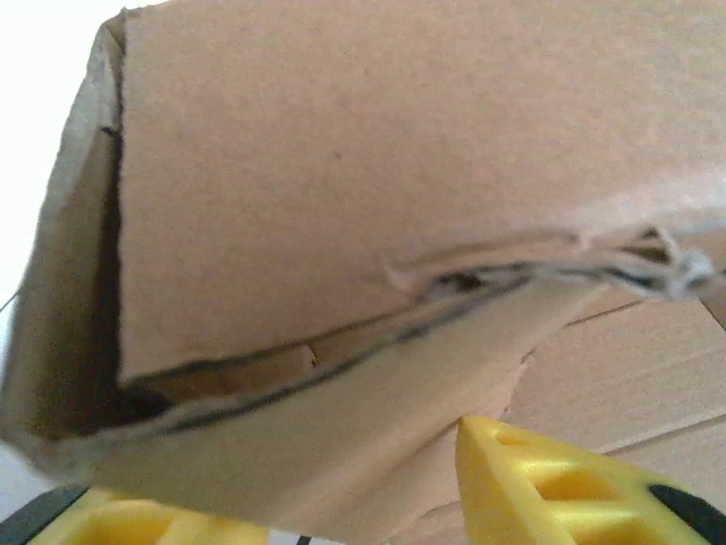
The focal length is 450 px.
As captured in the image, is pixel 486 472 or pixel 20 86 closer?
pixel 486 472

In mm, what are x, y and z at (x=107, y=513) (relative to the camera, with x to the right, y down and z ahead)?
(-33, 31, 58)

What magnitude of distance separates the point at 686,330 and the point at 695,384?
0.021 metres

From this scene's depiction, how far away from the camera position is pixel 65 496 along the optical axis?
0.062 metres

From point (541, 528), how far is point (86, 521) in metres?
0.057

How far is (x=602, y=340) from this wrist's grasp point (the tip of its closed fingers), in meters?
0.124

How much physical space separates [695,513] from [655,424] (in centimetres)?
11.7

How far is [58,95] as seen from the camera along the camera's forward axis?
227mm

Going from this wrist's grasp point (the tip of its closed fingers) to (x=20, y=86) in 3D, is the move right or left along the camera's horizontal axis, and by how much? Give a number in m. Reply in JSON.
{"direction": "left", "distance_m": 0.164}

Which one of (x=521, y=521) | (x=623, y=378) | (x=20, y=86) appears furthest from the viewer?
(x=20, y=86)

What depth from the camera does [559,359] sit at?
0.570 feet

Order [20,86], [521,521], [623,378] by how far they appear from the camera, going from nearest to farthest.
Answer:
[521,521] < [623,378] < [20,86]

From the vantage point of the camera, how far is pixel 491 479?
0.067 m

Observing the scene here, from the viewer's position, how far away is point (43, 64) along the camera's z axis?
0.218 metres

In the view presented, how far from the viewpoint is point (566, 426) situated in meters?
0.161

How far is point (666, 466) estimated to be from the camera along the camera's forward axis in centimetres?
14.9

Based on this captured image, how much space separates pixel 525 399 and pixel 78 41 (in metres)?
0.273

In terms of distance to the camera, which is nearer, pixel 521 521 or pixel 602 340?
pixel 521 521

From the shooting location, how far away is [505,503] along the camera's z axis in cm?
6.2

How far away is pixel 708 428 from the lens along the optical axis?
0.501 feet

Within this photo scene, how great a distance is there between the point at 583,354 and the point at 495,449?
117 mm

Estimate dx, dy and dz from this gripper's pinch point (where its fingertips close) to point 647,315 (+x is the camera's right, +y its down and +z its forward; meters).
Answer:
(0.113, -0.018, 0.083)

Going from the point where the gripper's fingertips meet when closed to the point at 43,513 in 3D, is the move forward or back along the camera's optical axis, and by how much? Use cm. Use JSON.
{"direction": "back", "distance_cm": 3.5}

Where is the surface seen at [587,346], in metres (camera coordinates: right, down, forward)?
(0.088, 0.028, 0.175)

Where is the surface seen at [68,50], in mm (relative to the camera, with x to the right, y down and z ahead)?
(-149, -114, 226)

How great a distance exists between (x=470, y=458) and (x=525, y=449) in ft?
0.033
